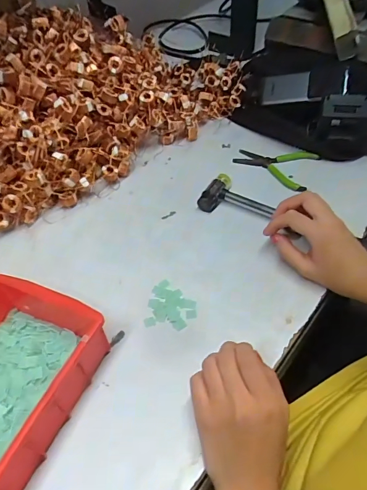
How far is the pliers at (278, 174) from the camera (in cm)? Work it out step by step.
Opposite edges: (232, 159), (307, 189)
True size across the line of sight ≈ 12.0 cm
Size in pixels = √((307 - 232)² + (189 - 159)²) = 81 px
Focal length ≈ 390 px
Depth = focal length × true size / size in pixels = 390 × 12.0 / 81 = 57.8 cm
